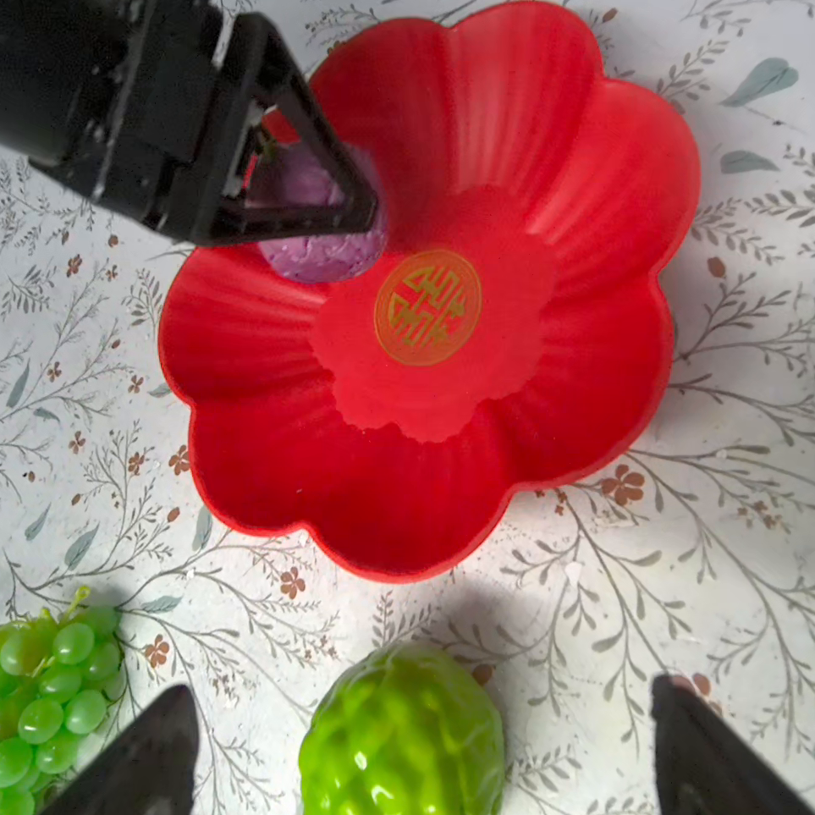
What distance is the purple ball from the camera at? Measure in meters. A rough figure will do.
=> 0.23
pointing at the bumpy lime-green fruit: required horizontal and vertical move
Measure in meters. A rough figure will do. Use signs: + is right and up.
=> -0.01, -0.08
L/R offset to the purple ball from the tips? Measure in meters. A rough figure will do. Positive means right.
=> -0.05
Is the tool tip left of the petalled red plastic bowl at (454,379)? Answer yes or no.
=> yes
How much do I need to move up or down, in my own frame, to center the gripper on the purple ball? Measure in meters. A rough figure will do. Use signs: + is up.
=> +0.06
